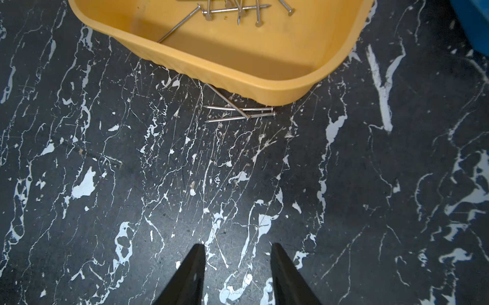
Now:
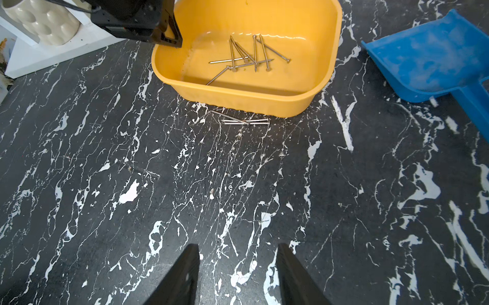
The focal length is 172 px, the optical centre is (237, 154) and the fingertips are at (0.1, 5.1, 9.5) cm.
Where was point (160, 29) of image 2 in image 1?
out of view
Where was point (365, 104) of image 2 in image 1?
[418, 59]
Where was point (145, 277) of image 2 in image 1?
[114, 288]
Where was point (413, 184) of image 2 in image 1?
[472, 181]
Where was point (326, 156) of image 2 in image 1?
[351, 139]
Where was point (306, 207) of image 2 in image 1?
[318, 209]
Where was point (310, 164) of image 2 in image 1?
[328, 150]
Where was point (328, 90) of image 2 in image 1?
[364, 36]
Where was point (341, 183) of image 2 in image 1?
[369, 177]
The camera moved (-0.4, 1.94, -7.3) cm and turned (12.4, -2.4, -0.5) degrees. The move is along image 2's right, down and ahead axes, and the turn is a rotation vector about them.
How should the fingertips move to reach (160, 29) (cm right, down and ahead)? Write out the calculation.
In image 1: out of view, so can't triangulate
Depth: about 22.4 cm
Right of the camera: about -10.1 cm
Down from the camera: about -15.3 cm
From the fingertips = (right, down, depth) - fingertips = (-10.1, -15.3, 22.4) - (0.1, 5.1, 9.5) = (-10.2, -20.4, 12.9) cm
Would the fingertips close on that exact spot? no
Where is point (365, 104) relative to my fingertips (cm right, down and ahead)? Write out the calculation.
In image 1: (418, 59)
Lens distortion: small
With the camera's turn undone = (418, 59) rotated by (-12.4, 2.4, 0.5) degrees = (417, 102)
Parallax in x = 417 - 365 = 52 px
Pixels from centre = 417 - 237 = 180 px
Depth = (focal length * move right - pixels from centre * move ahead) / parallax = (172 * (-0.4) - 180 * (-7.3)) / 52 = (-68.8 - (-1314)) / 52 = 1245.2 / 52 = 23.9 cm
Right of the camera: about 18.0 cm
Down from the camera: about -6.5 cm
From the fingertips = (right, down, depth) - fingertips = (18.0, -6.5, 23.9) - (0.1, 5.1, 9.5) = (17.9, -11.6, 14.4) cm
Would the fingertips close on that exact spot? no
